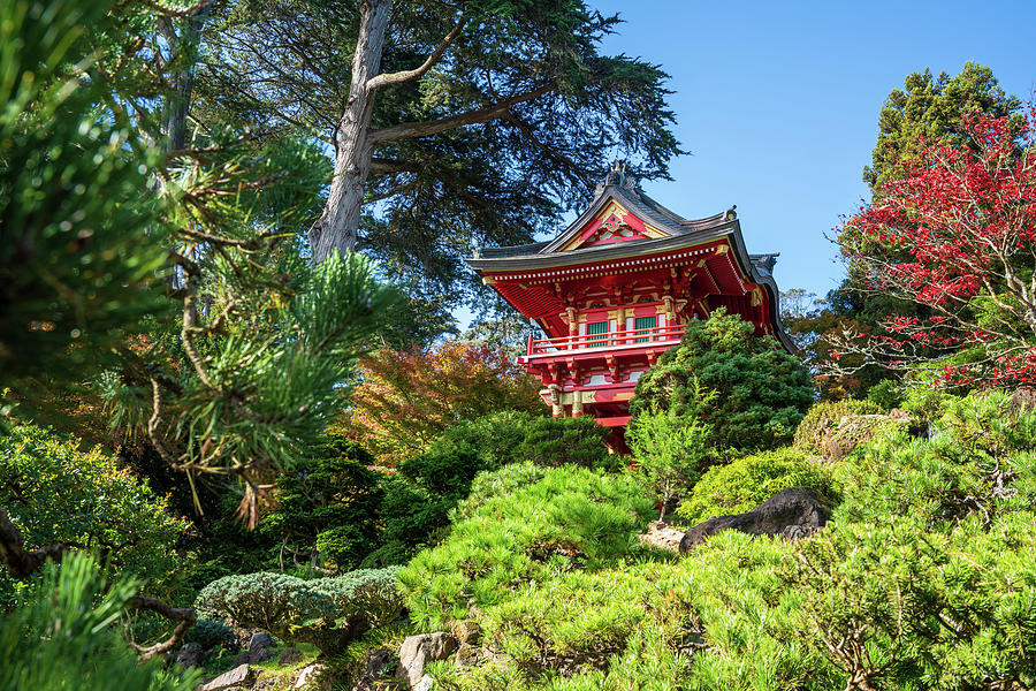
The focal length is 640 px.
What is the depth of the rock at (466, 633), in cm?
466.8
